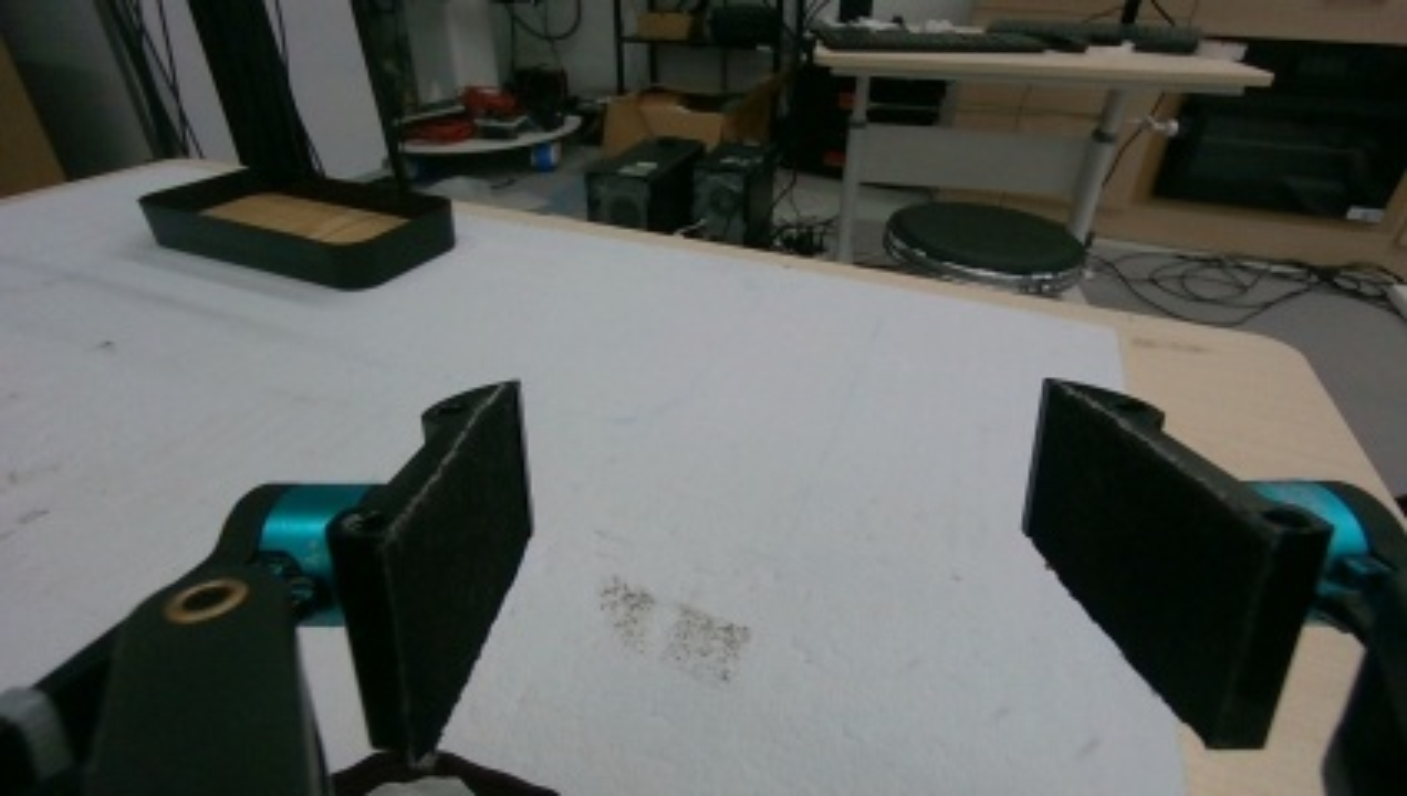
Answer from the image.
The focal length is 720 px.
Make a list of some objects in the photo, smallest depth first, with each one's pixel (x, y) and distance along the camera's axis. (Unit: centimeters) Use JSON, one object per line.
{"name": "white desk", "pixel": [748, 465], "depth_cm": 29.6}
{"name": "black rectangular tray", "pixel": [177, 220], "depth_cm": 46.5}
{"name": "round black stool", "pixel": [997, 247], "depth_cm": 113.3}
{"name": "black keyboard", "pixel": [834, 38], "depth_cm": 143.9}
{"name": "black computer tower", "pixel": [645, 187], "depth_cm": 166.9}
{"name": "black computer tower", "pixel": [731, 184], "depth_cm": 181.7}
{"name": "white desk", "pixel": [920, 157], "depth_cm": 185.7}
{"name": "cardboard box", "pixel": [632, 117], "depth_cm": 271.3}
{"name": "white desk", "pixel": [466, 147], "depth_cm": 278.6}

